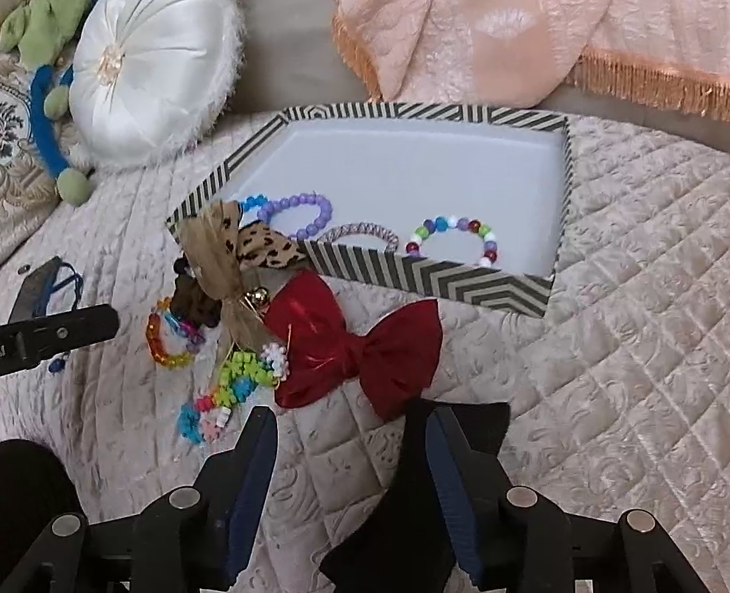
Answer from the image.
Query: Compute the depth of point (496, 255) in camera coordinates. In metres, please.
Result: 0.277 metres
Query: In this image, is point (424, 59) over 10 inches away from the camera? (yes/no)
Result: yes
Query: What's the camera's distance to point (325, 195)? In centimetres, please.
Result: 37.6 centimetres
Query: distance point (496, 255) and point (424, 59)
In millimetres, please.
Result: 338 millimetres
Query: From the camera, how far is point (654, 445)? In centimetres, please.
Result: 17.1 centimetres
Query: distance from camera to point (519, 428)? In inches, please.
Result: 7.9 inches
